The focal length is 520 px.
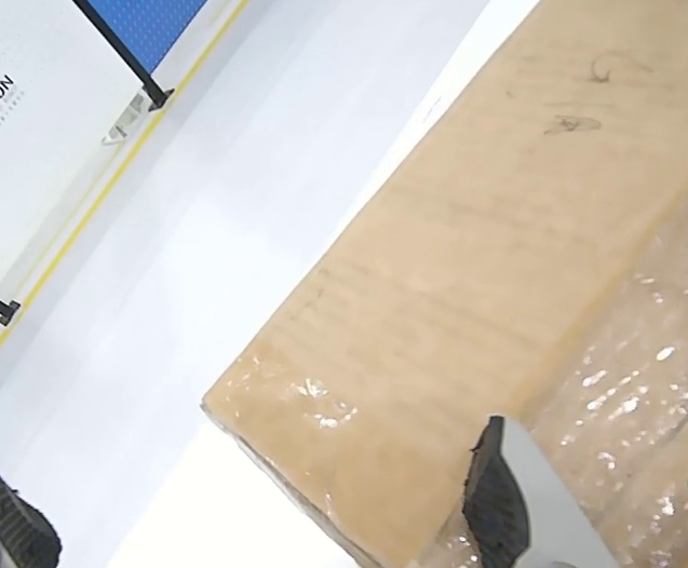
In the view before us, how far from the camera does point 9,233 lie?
2.369m

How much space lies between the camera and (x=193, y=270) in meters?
1.763

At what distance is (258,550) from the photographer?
1.005 feet

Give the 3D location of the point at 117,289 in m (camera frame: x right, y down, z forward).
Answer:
(-0.878, 0.006, 1.953)

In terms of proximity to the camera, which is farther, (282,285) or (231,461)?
(282,285)

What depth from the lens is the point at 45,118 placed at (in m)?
2.466

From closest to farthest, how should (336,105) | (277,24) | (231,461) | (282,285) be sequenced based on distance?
(231,461), (282,285), (336,105), (277,24)

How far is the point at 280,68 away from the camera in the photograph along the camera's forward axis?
240.8cm

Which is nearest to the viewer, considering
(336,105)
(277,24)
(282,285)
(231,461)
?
(231,461)

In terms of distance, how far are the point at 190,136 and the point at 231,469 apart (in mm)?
2345

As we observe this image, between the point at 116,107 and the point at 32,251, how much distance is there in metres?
0.862

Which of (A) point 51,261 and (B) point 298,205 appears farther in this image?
(A) point 51,261

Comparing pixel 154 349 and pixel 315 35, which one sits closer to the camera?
pixel 154 349

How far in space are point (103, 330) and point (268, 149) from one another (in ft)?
2.971

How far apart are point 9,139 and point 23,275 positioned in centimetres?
63.2

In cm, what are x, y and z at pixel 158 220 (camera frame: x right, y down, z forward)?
(-75.3, -26.7, 212.0)

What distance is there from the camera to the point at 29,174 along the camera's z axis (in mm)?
2425

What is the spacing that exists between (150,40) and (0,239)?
1.300 metres

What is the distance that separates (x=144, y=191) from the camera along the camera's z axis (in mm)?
2377

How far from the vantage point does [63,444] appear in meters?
1.503

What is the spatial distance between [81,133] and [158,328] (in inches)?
58.83

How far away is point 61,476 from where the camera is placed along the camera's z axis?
1.405m

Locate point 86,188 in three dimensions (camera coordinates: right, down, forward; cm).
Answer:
(-133.1, -51.8, 266.7)
